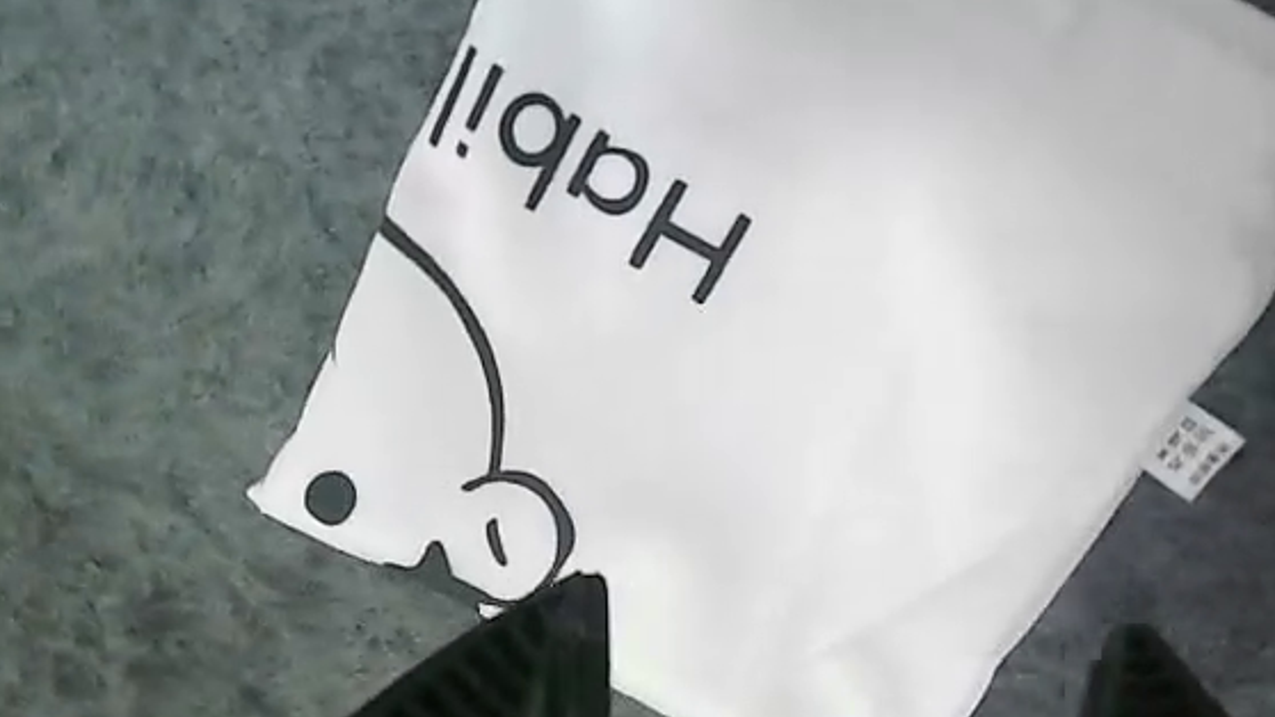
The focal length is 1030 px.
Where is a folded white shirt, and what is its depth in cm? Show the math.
Pixel: (848, 279)
Opposite edges: (435, 92), (1149, 459)
Size in pixels = √((1149 - 435)² + (459 - 92)²) = 803 px
Real size ≈ 16.5 cm
Distance from the camera = focal length × real size / size in pixels = 1030 × 16.5 / 803 = 21.2 cm
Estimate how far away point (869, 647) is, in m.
0.234
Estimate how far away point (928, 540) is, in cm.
22.4
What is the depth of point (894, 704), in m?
0.237
